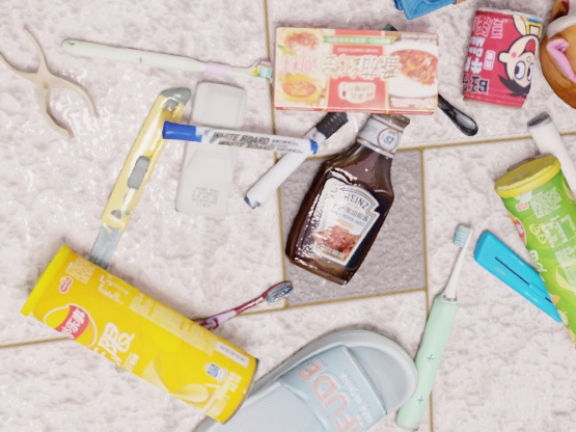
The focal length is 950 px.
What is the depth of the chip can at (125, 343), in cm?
87.1
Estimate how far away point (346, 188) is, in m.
0.905
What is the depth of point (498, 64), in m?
0.898
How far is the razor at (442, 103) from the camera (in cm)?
93.8
